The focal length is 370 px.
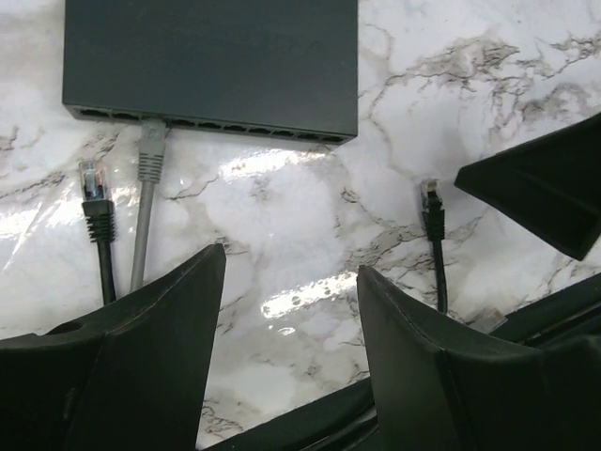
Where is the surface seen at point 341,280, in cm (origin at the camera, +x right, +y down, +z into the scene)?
(2.6, 3.4, 24.6)

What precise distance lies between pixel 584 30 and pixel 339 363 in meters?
0.365

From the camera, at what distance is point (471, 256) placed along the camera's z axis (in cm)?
28.2

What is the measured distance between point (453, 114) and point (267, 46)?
154 mm

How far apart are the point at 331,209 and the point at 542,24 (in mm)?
258

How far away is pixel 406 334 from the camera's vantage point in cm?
8.0

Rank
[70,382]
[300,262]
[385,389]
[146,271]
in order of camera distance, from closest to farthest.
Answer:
[70,382]
[385,389]
[146,271]
[300,262]

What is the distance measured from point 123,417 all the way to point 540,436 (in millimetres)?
70

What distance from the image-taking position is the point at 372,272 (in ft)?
0.433

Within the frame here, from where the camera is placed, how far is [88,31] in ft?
0.581

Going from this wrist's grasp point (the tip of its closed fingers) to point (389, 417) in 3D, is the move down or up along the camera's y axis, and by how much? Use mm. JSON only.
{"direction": "down", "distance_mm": 31}

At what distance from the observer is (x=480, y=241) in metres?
0.285

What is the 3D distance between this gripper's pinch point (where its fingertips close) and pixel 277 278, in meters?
0.083

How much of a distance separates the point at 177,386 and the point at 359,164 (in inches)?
7.47

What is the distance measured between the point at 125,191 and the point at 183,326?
12.8cm

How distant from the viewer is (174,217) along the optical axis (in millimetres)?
212

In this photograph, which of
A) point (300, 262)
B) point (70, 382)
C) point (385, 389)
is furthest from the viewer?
point (300, 262)

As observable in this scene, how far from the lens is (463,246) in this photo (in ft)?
0.917

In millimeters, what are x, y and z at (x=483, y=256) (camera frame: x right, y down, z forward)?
(141, 20, 285)

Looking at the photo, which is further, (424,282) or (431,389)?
(424,282)

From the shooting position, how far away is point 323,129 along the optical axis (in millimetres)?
216

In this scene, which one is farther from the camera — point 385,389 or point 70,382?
point 385,389

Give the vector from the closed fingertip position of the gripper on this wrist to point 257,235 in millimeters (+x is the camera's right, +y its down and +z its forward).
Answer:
(-22, -15, 78)

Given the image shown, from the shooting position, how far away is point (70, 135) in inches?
7.70

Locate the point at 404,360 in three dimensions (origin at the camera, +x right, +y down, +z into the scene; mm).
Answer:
(22, 29, 81)

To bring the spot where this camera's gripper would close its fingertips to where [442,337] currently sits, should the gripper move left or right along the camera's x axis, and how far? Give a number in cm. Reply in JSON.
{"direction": "right", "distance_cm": 3.6}

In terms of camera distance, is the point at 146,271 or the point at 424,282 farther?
the point at 424,282
